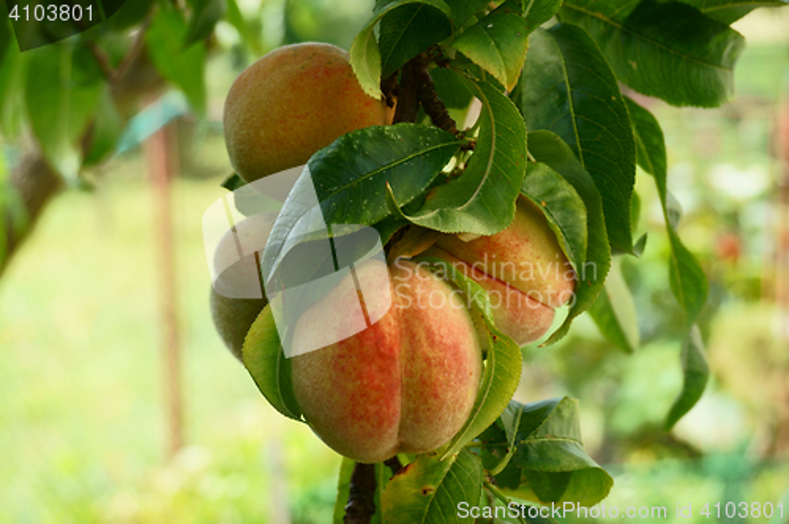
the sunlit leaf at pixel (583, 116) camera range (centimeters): 38.9
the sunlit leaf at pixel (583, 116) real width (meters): 0.037
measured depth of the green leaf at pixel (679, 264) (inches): 18.0
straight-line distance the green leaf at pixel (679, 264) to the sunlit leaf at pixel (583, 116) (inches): 4.1
